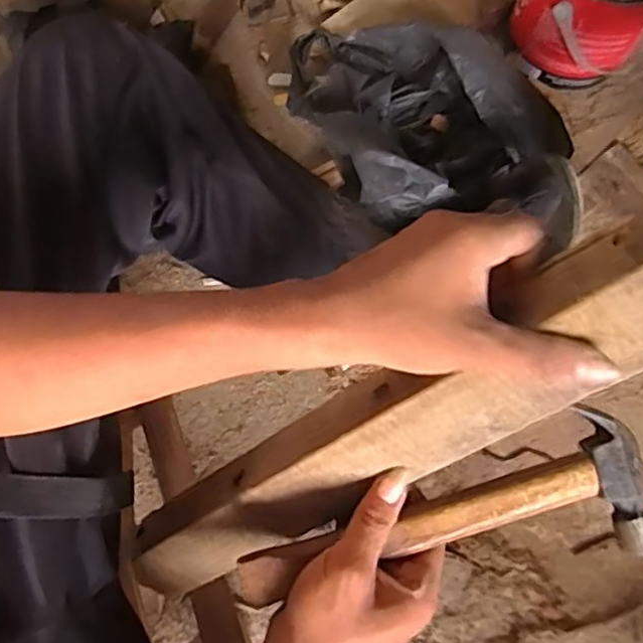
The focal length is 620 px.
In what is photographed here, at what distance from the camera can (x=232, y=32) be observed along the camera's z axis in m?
0.782

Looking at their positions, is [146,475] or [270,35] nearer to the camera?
[146,475]

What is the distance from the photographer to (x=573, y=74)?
0.765 metres

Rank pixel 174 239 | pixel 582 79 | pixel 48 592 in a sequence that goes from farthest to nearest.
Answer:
pixel 582 79
pixel 174 239
pixel 48 592

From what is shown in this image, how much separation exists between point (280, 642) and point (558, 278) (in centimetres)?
25.4

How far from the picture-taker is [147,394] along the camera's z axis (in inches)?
13.07

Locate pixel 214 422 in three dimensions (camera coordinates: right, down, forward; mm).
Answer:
(-125, 112, 716)

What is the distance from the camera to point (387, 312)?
0.305m

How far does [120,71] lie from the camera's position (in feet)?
1.441

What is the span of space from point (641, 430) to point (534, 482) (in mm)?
369

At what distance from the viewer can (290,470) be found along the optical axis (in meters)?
0.402

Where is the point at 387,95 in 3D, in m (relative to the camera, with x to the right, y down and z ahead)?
(0.080, -0.279, 0.737)

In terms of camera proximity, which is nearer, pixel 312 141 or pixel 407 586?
pixel 407 586

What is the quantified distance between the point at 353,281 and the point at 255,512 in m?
0.203

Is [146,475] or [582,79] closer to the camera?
[146,475]

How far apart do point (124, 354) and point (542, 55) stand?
2.200ft

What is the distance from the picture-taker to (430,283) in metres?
0.305

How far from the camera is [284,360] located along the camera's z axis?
317mm

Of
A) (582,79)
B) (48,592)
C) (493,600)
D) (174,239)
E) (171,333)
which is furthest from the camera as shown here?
(582,79)

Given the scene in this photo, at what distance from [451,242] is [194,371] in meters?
0.145

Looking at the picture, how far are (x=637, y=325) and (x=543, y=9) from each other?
54.3cm

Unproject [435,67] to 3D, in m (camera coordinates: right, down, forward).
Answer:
(0.139, -0.314, 0.743)

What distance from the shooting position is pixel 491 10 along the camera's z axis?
779mm
